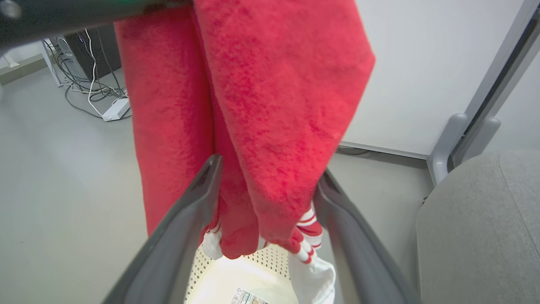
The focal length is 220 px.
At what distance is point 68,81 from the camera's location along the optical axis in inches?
61.23

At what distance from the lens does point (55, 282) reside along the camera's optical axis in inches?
20.91

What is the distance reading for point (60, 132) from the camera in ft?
3.497

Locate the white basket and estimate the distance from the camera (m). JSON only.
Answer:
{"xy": [233, 281], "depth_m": 0.506}

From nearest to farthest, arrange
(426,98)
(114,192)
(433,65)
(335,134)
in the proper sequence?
1. (335,134)
2. (433,65)
3. (426,98)
4. (114,192)

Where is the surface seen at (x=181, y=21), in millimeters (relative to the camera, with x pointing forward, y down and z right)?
(84, -52, -36)

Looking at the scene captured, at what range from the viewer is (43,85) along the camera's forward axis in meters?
1.601

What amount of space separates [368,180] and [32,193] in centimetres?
124.3

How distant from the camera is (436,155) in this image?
2.174ft

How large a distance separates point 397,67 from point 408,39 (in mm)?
67

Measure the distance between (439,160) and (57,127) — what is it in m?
1.741

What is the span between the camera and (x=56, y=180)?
0.816m

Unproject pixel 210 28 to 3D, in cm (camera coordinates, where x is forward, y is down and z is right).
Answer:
(6.9, -4.0, -1.9)

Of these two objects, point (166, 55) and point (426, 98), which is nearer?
point (166, 55)

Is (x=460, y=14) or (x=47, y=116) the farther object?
(x=47, y=116)

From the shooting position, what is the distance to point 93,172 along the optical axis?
2.729 ft

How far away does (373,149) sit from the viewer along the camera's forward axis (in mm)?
735

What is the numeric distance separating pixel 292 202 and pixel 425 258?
43.9 centimetres
